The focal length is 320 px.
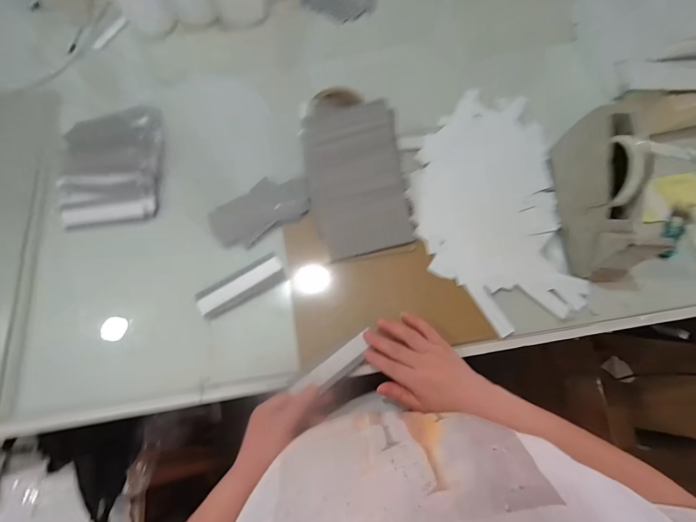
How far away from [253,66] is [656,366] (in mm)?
1189

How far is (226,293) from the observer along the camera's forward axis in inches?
18.06

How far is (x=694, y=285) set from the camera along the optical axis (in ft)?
1.494

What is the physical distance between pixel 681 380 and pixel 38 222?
139.9 centimetres

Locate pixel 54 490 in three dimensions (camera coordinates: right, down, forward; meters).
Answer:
(-0.533, 0.417, 0.587)

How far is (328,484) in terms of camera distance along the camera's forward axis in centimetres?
26.1

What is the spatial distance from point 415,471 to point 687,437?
3.350 ft

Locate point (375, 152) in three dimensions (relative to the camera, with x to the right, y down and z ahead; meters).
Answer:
(0.036, -0.145, 0.430)

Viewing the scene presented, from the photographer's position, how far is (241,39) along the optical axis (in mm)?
587

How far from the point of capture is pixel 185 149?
1.831ft

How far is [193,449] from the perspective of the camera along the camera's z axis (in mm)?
659

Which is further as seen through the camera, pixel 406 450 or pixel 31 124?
pixel 31 124

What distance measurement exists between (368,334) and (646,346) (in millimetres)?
868

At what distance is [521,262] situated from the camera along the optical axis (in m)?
0.458

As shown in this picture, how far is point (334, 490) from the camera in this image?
0.255 m

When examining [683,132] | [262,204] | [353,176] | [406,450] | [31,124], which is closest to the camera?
[406,450]

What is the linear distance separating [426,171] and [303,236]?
22.3cm

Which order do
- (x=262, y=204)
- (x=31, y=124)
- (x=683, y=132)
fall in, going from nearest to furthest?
1. (x=262, y=204)
2. (x=683, y=132)
3. (x=31, y=124)

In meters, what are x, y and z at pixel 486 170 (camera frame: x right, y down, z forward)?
(0.226, -0.147, 0.527)

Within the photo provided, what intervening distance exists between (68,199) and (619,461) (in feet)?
2.565

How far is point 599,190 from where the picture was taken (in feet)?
1.359

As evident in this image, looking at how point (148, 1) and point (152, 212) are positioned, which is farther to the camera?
point (148, 1)

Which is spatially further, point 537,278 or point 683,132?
point 683,132
